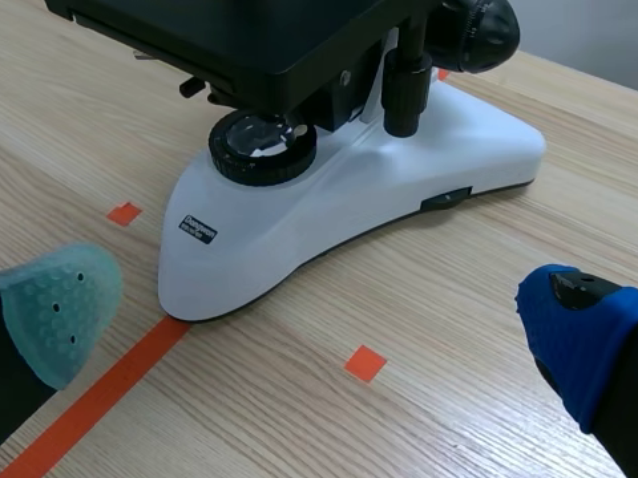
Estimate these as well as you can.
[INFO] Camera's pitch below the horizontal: 49 deg
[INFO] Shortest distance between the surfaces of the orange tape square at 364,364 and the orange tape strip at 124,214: 8 inches
